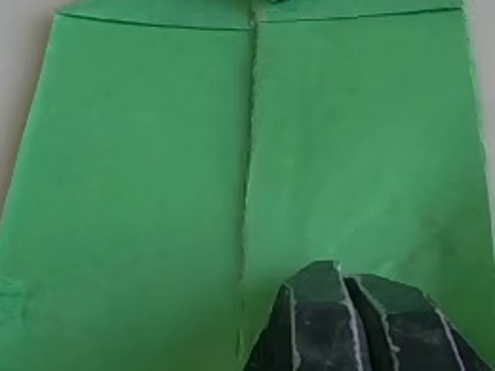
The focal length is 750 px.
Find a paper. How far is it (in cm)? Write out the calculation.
Pixel: (223, 139)
Edge pixels: (15, 166), (474, 107)
Span in pixels = sqrt((474 - 15)^2 + (166 - 107)^2) = 463 px
Actual span ≈ 7.2 cm
Depth = focal length * actual span / span in pixels = 750 * 7.2 / 463 = 11.7 cm
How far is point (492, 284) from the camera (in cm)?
10.3
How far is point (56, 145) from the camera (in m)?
0.119
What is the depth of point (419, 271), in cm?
10.8
